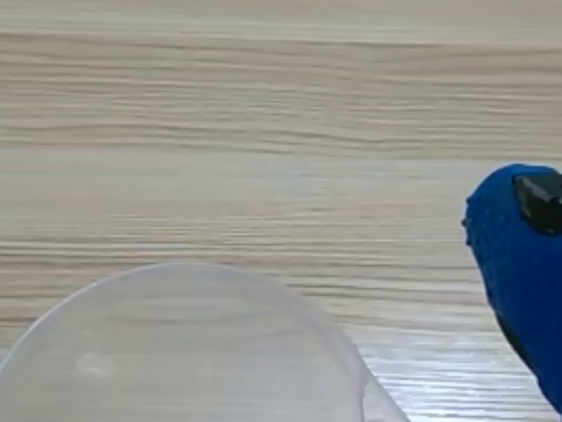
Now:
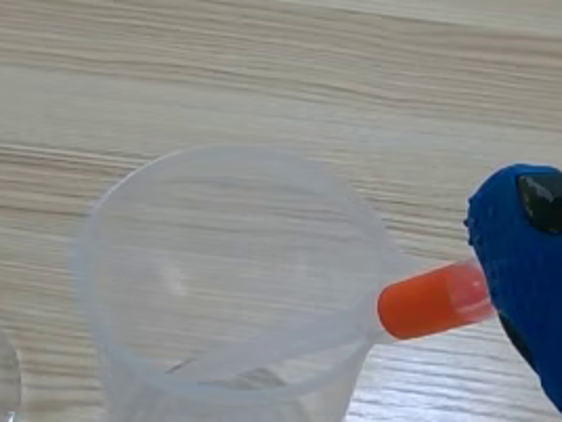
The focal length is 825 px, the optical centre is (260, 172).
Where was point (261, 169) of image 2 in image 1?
[204, 291]
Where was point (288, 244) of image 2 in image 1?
[248, 374]
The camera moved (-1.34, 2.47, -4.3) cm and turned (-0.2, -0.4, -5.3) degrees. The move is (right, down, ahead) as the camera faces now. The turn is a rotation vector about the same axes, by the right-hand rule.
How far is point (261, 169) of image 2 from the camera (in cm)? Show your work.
In image 1: (204, 291)
Lens distortion: small
Without the rotation = (204, 291) rotated by (0.2, 0.4, 5.3) degrees = (199, 283)
Disparity in y = 283 - 169 = 114 px
Pixels from centre = 283 - 172 = 111 px
Depth = (focal length * move down - pixels from centre * move ahead) / disparity = (825 * 2.47 - 111 * (-4.3)) / 114 = (2037.75 - (-477.3)) / 114 = 2515.05 / 114 = 22.1 cm
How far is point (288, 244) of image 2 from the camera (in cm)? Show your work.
In image 1: (248, 374)
Lens distortion: small
Without the rotation = (248, 374) rotated by (0.2, 0.4, 5.3) degrees = (235, 369)
Disparity in y = 369 - 244 = 125 px
Pixels from centre = 369 - 172 = 197 px
Depth = (focal length * move down - pixels from centre * move ahead) / disparity = (825 * 2.47 - 197 * (-4.3)) / 125 = (2037.75 - (-847.1)) / 125 = 2884.85 / 125 = 23.1 cm
